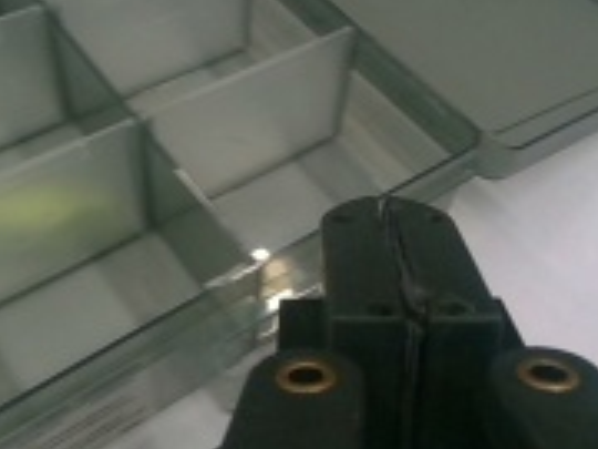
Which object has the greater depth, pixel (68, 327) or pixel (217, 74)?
Pixel (217, 74).
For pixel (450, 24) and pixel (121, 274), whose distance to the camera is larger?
Pixel (450, 24).
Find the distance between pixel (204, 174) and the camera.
0.193m.
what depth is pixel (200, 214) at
0.155m.
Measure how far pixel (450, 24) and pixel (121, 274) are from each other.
0.151m.
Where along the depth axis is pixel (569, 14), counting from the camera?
0.269m.
